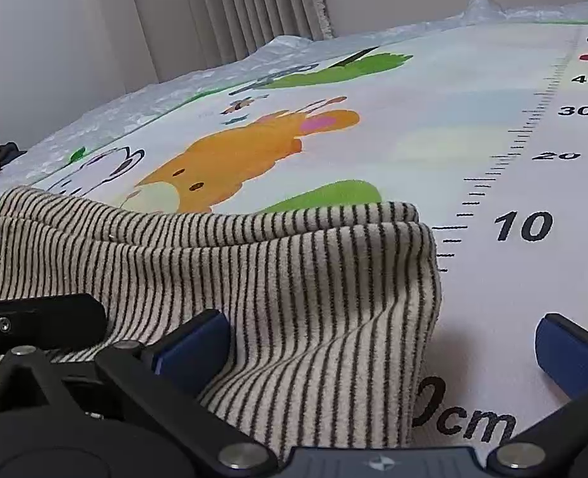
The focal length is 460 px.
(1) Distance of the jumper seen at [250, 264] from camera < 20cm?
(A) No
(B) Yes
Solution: B
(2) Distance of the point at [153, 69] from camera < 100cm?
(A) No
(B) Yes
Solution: A
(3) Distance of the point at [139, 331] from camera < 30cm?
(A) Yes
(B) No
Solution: A
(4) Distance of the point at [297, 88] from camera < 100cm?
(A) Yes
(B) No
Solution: A
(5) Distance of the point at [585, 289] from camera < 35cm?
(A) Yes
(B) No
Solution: A
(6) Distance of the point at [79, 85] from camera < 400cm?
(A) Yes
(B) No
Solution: A
